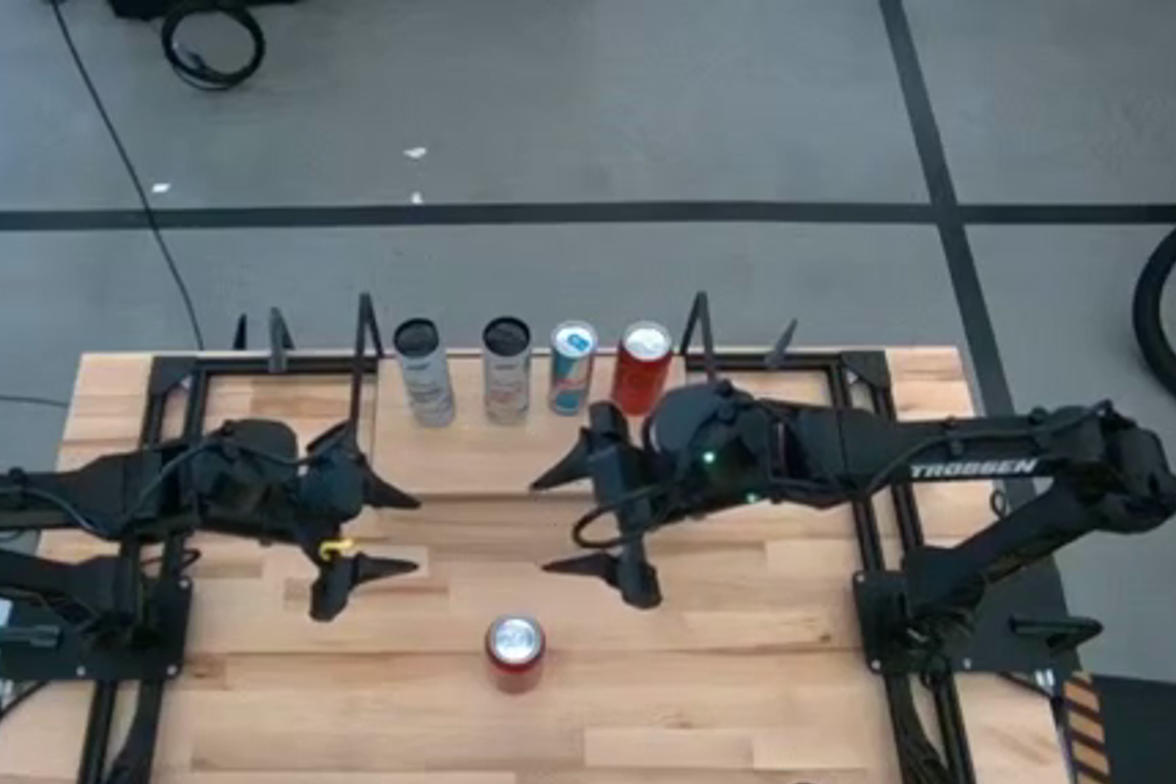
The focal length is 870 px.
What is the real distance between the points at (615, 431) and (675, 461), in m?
0.065
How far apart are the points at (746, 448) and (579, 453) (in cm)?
16.0
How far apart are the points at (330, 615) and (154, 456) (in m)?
0.203
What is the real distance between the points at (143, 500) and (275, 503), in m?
0.108
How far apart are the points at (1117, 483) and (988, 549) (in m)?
0.189
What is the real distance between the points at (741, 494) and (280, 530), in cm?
40.0
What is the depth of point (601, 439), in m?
0.771
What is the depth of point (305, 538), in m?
0.792
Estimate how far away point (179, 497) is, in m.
0.742
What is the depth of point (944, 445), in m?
0.665
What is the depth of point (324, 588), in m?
0.765
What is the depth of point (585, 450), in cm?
76.6
